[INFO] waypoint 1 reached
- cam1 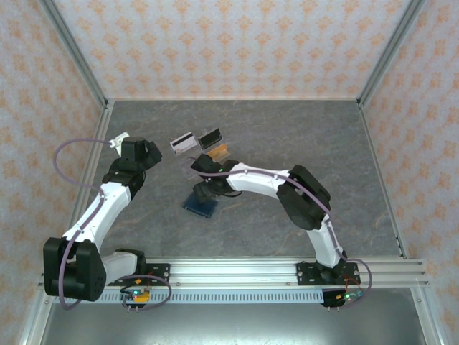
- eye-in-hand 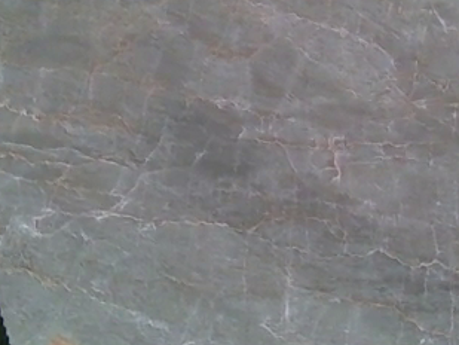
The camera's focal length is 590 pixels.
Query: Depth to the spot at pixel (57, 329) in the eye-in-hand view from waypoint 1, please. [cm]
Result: 23.8
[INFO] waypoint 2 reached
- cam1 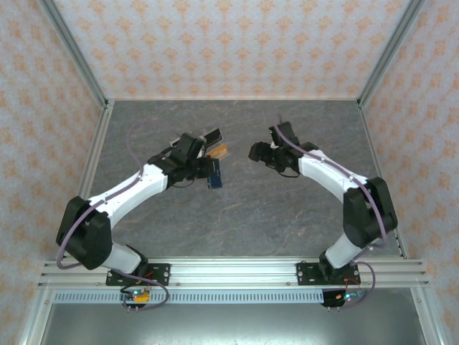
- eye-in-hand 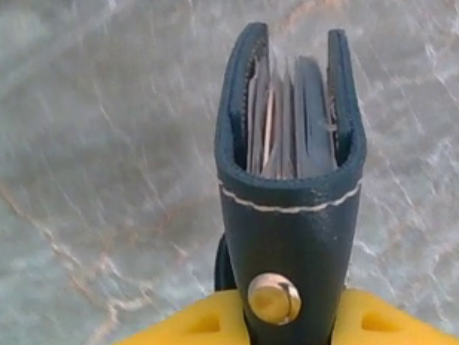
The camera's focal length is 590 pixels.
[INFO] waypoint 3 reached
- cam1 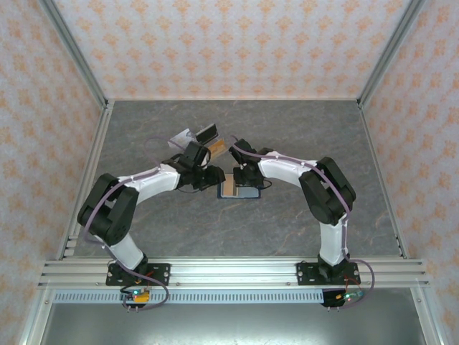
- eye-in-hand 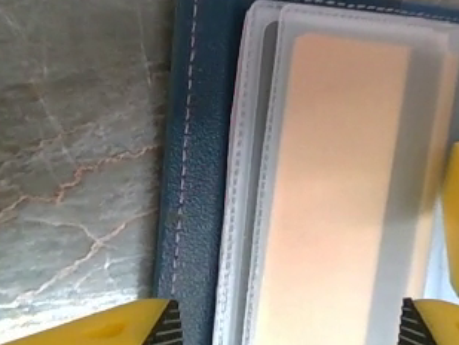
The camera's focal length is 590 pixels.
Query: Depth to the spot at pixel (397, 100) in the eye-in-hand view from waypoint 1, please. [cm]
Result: 28.6
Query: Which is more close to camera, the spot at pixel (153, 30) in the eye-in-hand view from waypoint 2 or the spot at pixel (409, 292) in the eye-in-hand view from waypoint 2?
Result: spot at pixel (153, 30) in the eye-in-hand view from waypoint 2
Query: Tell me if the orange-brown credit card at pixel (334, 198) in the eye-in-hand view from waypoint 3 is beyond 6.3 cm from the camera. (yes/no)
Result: Yes
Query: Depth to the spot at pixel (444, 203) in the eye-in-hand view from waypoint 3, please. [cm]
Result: 15.4
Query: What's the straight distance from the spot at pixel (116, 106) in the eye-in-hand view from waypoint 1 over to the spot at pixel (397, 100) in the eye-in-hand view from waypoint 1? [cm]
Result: 13.6
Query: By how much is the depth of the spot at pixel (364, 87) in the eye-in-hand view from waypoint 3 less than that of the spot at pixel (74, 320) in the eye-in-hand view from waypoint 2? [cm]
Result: 7.6
